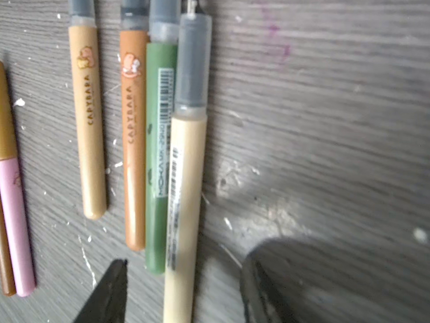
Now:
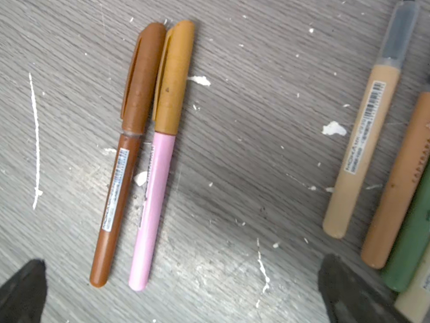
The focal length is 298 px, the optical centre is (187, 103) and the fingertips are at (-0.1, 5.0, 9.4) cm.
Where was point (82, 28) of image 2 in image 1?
out of view
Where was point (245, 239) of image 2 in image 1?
[72, 237]
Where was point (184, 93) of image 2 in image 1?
[10, 119]
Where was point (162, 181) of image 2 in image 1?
[14, 200]
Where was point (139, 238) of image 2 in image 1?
[12, 252]
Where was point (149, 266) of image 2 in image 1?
[29, 274]
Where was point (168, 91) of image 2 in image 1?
out of view
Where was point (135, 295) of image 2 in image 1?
[35, 300]
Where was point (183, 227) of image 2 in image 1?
[42, 236]
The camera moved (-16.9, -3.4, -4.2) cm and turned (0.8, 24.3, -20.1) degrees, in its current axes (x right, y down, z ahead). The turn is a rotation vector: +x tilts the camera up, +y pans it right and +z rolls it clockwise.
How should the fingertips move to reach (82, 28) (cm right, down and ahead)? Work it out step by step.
In image 1: out of view, so can't triangulate
Depth by eye: about 18.6 cm
Right of the camera: about -6.6 cm
Down from the camera: about -4.4 cm
Offset = (right, down, depth) - fingertips = (-6.6, -4.4, 18.6) - (-0.1, 5.0, 9.4) = (-6.5, -9.4, 9.2) cm
Is that point where the fingertips would close? no
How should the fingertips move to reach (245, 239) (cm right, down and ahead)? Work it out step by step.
In image 1: (72, 237)
Lens distortion: small
Corrected for the turn = (72, 237) rotated by (-0.8, -24.3, 20.1) degrees = (-179, 200)
Shift in x = -179 - 245 = -424 px
Pixels from centre = -179 - 187 = -366 px
Depth = (focal length * move right - pixels from centre * move ahead) / shift = (298 * (-16.9) - (-366) * (-4.2)) / (-424) = (-5036.2 - 1537.2) / (-424) = -6573.4 / (-424) = 15.5 cm
Right of the camera: about 3.0 cm
Down from the camera: about 6.6 cm
Offset = (right, down, depth) - fingertips = (3.0, 6.6, 15.5) - (-0.1, 5.0, 9.4) = (3.1, 1.6, 6.1) cm
Is that point where the fingertips would close? no
